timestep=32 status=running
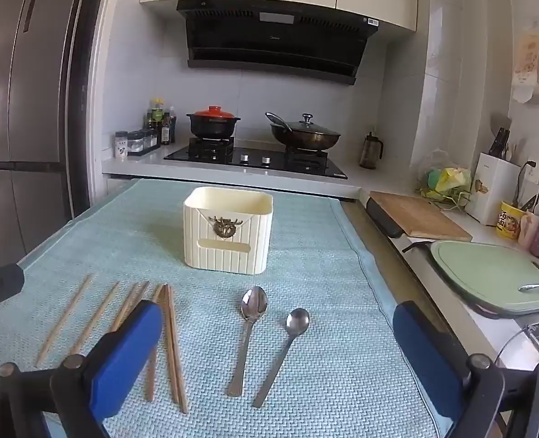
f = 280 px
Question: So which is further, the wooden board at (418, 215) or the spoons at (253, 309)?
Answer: the wooden board

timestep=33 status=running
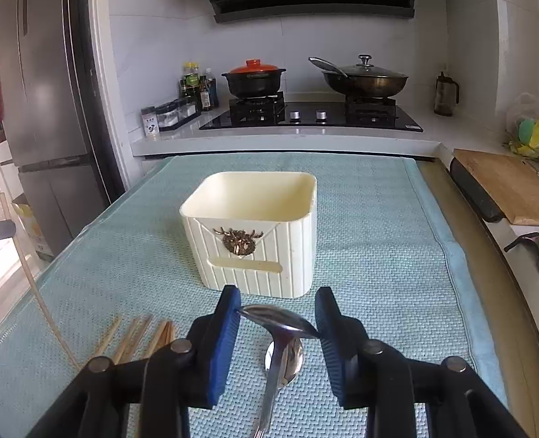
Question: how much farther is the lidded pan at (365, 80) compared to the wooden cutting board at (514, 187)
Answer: 403 mm

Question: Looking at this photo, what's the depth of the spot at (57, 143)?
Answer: 928 mm

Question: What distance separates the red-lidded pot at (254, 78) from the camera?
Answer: 932 mm

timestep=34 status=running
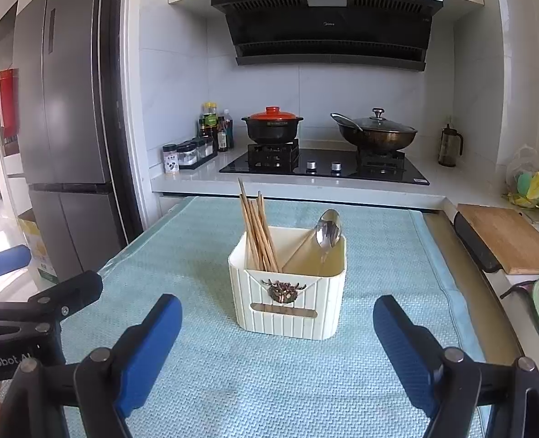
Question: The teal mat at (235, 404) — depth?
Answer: 292 mm

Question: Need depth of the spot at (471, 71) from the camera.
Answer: 823 mm

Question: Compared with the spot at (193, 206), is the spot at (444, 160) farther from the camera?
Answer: yes

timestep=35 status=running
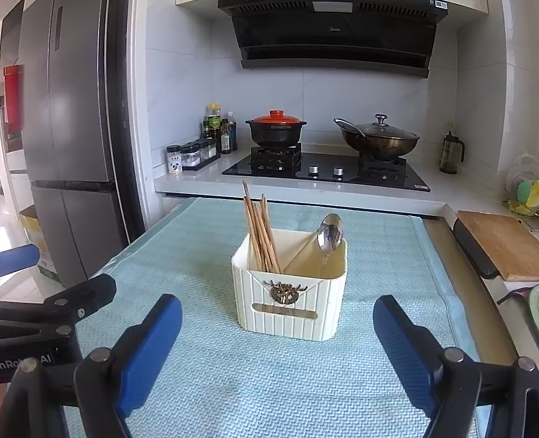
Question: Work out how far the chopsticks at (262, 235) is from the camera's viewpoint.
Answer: 464 mm

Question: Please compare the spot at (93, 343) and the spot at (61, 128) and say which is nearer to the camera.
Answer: the spot at (93, 343)

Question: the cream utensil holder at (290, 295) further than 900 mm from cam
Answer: no

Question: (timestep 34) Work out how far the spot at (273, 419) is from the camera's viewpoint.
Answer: 279 mm

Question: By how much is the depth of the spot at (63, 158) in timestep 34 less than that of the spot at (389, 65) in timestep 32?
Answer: 252 mm

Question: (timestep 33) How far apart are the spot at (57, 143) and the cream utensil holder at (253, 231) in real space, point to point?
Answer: 1151 mm

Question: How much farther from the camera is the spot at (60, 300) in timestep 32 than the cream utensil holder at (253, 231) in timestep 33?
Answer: 55 mm

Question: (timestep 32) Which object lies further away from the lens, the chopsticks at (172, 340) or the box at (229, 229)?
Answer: the box

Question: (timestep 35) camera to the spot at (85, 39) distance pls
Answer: 760 mm

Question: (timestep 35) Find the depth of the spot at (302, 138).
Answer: 1361 mm

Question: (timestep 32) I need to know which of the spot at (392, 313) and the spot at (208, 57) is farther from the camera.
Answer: the spot at (208, 57)

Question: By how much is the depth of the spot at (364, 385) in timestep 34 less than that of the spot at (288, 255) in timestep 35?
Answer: 164 mm

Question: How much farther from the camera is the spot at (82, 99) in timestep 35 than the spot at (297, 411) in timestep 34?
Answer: 584 mm

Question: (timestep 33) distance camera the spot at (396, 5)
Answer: 830 mm

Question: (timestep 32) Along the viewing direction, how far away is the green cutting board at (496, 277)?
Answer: 434 mm

